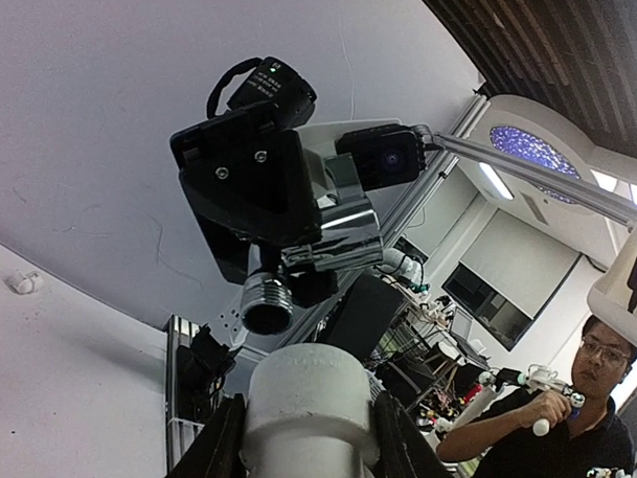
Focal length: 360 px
Input: Please tell me the depth of the point at (x=232, y=364) as seen from the camera. Use mm. A rough figure will do. Digits only.
Output: 628
Input: Tell me the distance from the viewpoint to the point at (x=529, y=254). Use mm. A rough figure will do. Digits only.
Output: 4844
Input: Distance from camera: which is greater, the point at (x=287, y=92) or the point at (x=122, y=246)?
Output: point at (x=122, y=246)
Input: the point at (x=217, y=14) vs the point at (x=393, y=64), which is further away
Output: point at (x=393, y=64)
Input: Estimate how far from the lens the point at (x=453, y=321) is. Use mm. A rough figure will do. Digits only.
Output: 2590
Input: How far would I have to move to get from the point at (x=529, y=254) to the point at (x=393, y=64) in a straight line, in mm? A rough figure will do. Digits only.
Output: 5213
Input: Find the real distance, not the image one, between the point at (x=287, y=92) and the point at (x=453, y=321). Use mm. A rough figure will do. Digits only.
Output: 2681
